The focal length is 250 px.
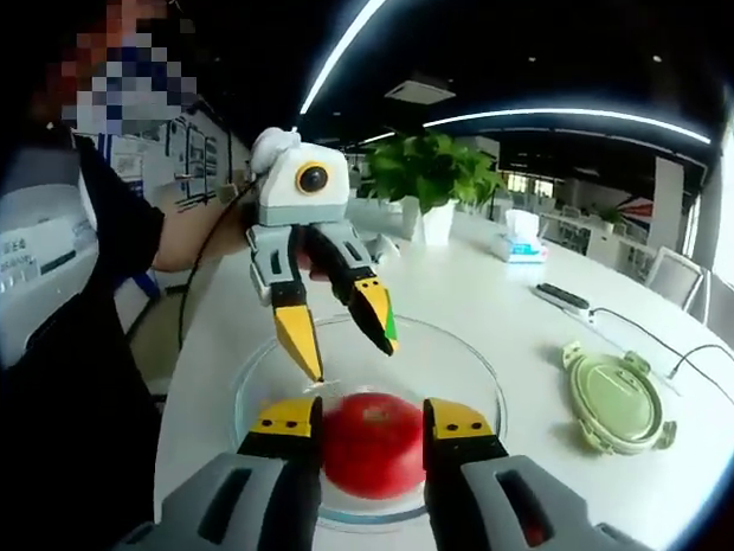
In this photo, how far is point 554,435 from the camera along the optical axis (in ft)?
0.457

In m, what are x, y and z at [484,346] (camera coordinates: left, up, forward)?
(-0.141, -0.085, 0.270)

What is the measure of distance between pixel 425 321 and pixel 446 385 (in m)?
0.114

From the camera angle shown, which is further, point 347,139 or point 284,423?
point 347,139

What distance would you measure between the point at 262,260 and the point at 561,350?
1.177ft

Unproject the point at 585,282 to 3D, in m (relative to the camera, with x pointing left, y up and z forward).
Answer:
(-0.564, -0.014, 0.468)

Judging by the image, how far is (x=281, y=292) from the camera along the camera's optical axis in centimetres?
16.0

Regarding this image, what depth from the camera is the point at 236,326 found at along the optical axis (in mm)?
294

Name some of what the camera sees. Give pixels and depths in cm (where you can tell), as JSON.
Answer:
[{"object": "green latch lid", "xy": [618, 398]}, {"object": "round clear glass container", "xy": [452, 359]}, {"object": "remote", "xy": [562, 295], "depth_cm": 36.5}, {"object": "red tomato", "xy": [373, 446], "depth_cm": 10.0}, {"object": "potted plant", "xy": [429, 173], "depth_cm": 54.4}, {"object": "tissue box", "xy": [520, 244], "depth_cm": 54.4}]

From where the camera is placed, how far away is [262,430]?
7.0cm

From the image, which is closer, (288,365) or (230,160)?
(288,365)

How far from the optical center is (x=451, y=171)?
0.519 metres

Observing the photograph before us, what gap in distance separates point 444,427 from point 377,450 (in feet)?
0.131

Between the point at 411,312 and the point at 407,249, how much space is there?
311mm

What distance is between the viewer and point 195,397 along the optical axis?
0.177 m

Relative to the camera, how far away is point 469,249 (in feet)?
2.157

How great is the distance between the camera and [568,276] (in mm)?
499

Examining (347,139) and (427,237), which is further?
(347,139)
